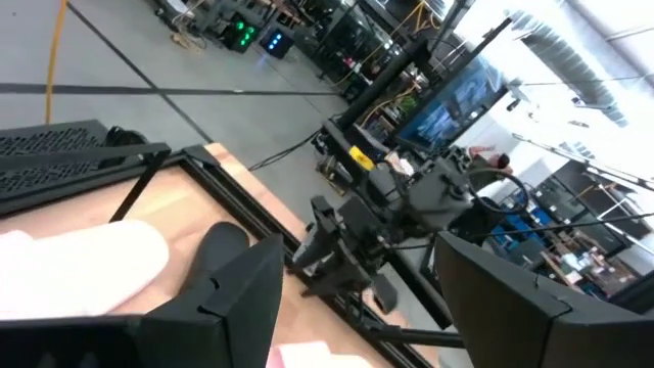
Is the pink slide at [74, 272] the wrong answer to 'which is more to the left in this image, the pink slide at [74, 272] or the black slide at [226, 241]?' no
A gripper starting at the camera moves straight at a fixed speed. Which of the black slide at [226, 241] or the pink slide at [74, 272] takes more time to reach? the black slide
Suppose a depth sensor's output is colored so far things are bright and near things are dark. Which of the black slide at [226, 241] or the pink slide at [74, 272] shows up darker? the pink slide
